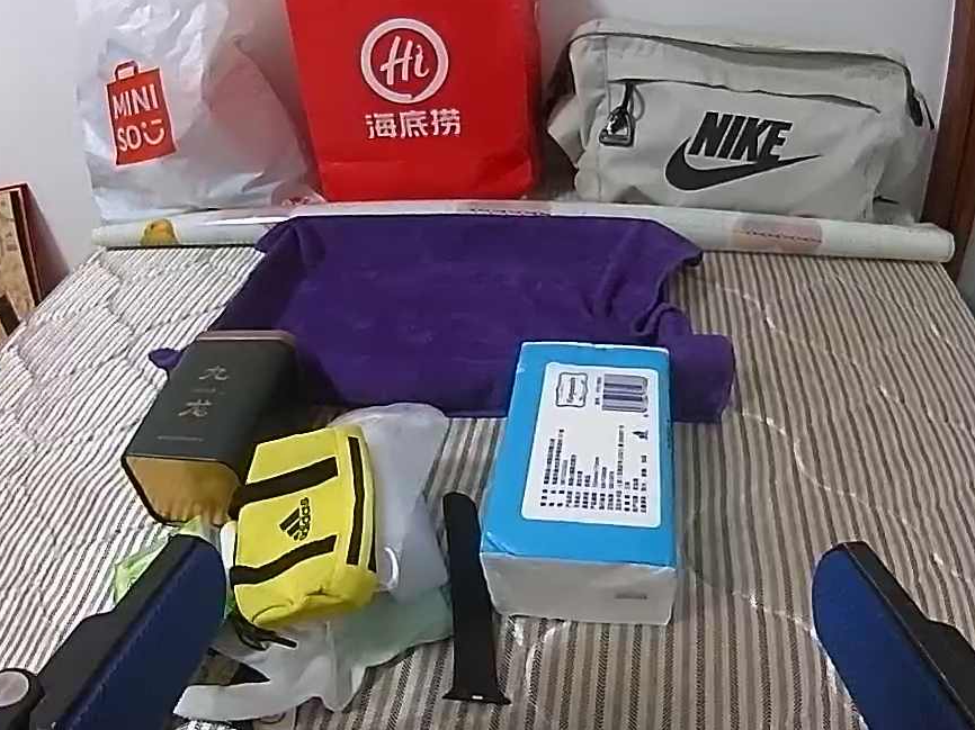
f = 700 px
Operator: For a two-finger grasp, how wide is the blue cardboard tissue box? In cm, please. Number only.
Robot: 8.8
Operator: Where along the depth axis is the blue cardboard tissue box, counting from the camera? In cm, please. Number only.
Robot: 30.7
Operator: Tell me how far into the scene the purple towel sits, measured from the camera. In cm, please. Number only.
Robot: 54.9
